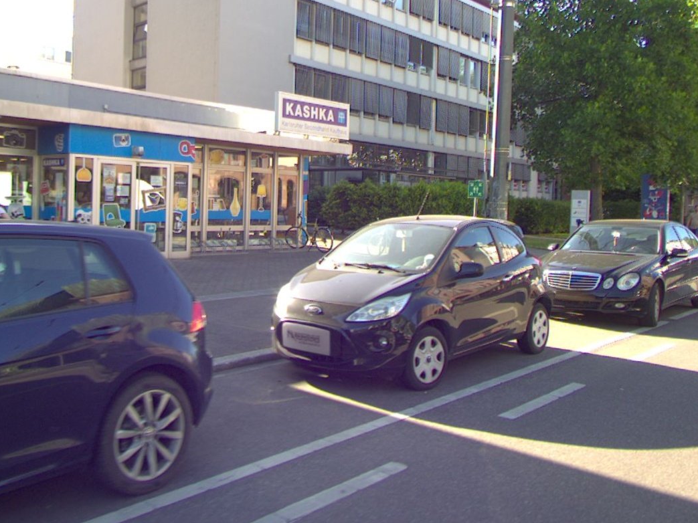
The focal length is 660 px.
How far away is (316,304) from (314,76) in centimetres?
2951

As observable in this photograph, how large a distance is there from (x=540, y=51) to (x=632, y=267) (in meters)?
16.1

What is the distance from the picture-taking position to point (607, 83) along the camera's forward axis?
85.0 feet

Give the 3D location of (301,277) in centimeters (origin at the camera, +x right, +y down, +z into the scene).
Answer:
(-47, 14, 650)

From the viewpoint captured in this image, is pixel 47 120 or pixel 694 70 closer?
pixel 47 120

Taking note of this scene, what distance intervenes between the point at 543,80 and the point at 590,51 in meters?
3.23

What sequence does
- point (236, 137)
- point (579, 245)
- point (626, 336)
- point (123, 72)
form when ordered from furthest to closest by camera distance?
point (123, 72), point (236, 137), point (579, 245), point (626, 336)

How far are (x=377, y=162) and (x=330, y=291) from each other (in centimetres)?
3333

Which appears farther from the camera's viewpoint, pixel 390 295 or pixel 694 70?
pixel 694 70

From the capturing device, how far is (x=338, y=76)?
117 ft

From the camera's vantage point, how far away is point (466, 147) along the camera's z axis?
4632cm

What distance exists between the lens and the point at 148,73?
3202cm

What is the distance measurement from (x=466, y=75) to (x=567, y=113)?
22.5 meters

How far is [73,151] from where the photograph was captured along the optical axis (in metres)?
12.5

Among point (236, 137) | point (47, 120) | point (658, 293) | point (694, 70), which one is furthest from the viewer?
point (694, 70)

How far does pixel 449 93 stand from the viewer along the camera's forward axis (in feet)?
145

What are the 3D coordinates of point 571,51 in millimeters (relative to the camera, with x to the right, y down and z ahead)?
(7384, -6892, 23625)

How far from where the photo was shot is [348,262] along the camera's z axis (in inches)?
262

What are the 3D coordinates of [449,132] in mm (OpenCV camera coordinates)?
(6420, -8186, 44876)

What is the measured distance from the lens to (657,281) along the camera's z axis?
1007 cm

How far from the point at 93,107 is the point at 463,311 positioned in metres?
11.0

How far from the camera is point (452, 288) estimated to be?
6305mm
